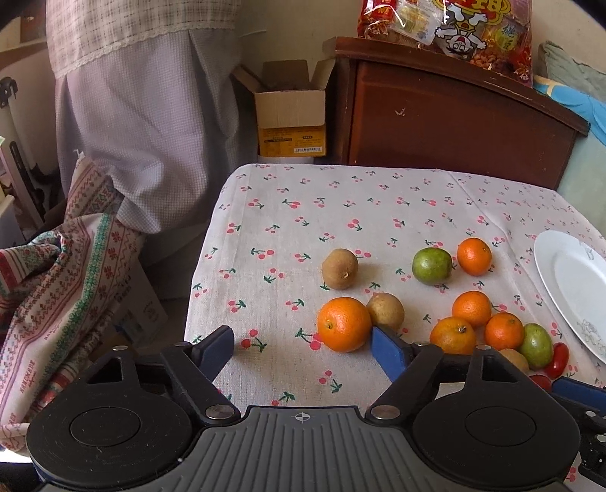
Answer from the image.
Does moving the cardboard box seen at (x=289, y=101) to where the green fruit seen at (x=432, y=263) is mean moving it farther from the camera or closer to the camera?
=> closer
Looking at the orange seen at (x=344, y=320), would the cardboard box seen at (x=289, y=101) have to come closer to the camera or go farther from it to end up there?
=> closer
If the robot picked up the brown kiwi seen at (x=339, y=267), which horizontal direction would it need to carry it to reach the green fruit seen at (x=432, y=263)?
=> right
